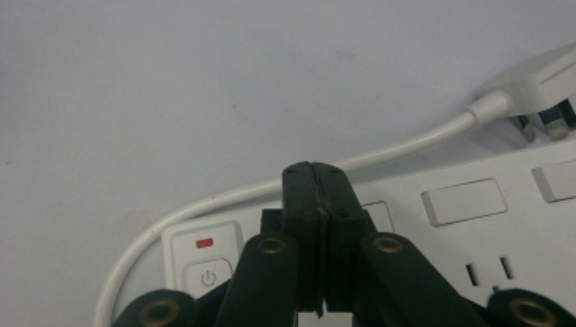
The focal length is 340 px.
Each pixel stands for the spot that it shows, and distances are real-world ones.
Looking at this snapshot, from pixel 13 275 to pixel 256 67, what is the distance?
16.5 centimetres

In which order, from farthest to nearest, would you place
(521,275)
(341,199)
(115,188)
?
(115,188)
(521,275)
(341,199)

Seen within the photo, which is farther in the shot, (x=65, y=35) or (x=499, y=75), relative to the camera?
(x=65, y=35)

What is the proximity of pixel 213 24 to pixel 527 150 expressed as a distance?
174 mm

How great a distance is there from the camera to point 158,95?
19.3 cm

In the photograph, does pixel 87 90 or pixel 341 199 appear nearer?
pixel 341 199

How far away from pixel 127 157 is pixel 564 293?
199 millimetres

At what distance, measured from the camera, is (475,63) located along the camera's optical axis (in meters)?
0.182

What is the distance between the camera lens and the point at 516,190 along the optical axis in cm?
13.3

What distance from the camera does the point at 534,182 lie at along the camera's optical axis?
0.134 m

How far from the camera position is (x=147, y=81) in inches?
7.73

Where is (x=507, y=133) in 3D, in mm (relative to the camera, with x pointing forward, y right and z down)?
(168, 106, -14)

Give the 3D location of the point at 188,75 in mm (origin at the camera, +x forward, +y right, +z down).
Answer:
(196, -57, -50)

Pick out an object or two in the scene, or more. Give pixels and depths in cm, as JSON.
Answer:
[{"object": "red light", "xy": [204, 242], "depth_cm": 13.6}, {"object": "power button", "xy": [207, 277], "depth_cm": 13.2}, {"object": "strip", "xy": [499, 242], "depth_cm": 12.8}]

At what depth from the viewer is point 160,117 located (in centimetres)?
18.8

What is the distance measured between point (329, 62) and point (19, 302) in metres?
0.198

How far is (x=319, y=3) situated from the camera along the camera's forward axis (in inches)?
8.02

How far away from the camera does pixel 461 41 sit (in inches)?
7.36
